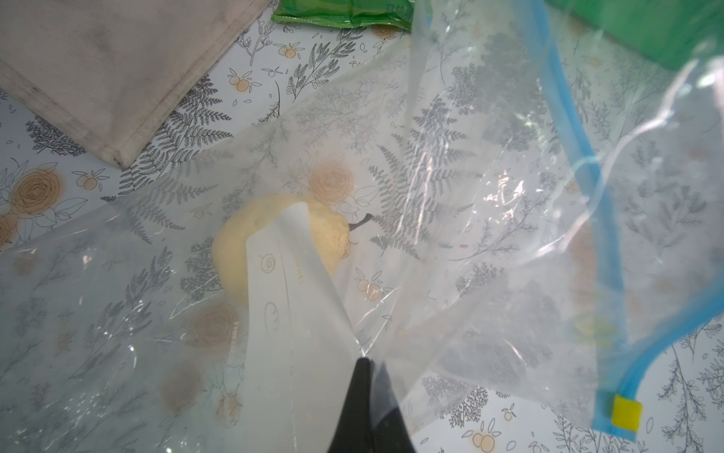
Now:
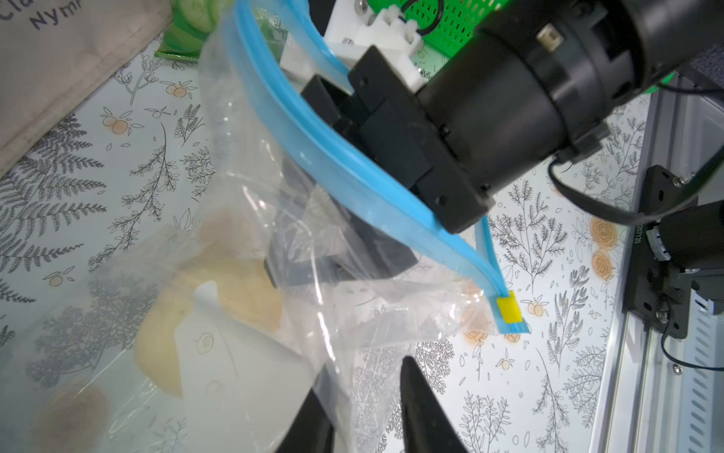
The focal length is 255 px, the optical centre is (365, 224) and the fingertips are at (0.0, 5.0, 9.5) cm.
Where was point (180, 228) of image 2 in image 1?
[293, 175]
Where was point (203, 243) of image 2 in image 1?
[311, 191]
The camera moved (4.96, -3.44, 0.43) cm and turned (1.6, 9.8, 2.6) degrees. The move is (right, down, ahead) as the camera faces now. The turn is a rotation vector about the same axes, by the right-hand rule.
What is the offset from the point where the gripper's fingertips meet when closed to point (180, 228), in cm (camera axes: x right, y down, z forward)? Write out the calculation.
Match in image 1: (293, 175)
Lens distortion: small
With the camera's turn undone = (293, 175) rotated by (-1.6, -9.8, -2.6) degrees = (241, 184)
Shift in x = 241 - 180 = 61 px
Pixels from centre = 241 - 365 = -124 px
Depth = (focal length · move right - pixels from centre · move ahead) / shift = (255 · 4.96 - (-124) · 0.43) / 61 = (1264.8 - (-53.32)) / 61 = 1318.12 / 61 = 21.6 cm
Right of the camera = (x - centre x) · depth / focal length = (180 - 365) · 21.6 / 255 = -15.7 cm
Down from the camera = (y - centre y) · depth / focal length = (228 - 224) · 21.6 / 255 = 0.3 cm
Offset = (right, down, depth) - fingertips = (-15.7, 0.3, 21.6) - (0.0, 5.0, 9.5) = (-15.7, -4.7, 12.1) cm
Is that point where the fingertips would close? no
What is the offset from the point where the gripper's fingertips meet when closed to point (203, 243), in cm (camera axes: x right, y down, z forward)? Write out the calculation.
Match in image 1: (311, 191)
Lens distortion: small
With the camera's turn undone = (311, 191) rotated by (-1.6, -9.8, -2.6) degrees = (262, 200)
Shift in x = 262 - 203 = 59 px
Pixels from centre = 262 - 365 = -103 px
Depth = (focal length · move right - pixels from centre · move ahead) / shift = (255 · 4.96 - (-103) · 0.43) / 59 = (1264.8 - (-44.29)) / 59 = 1309.09 / 59 = 22.2 cm
Right of the camera ≈ -14.2 cm
Down from the camera ≈ 1.5 cm
Offset = (right, down, depth) - fingertips = (-14.2, 1.5, 22.2) - (0.0, 5.0, 9.5) = (-14.2, -3.5, 12.7) cm
Is that point where the fingertips would close? no
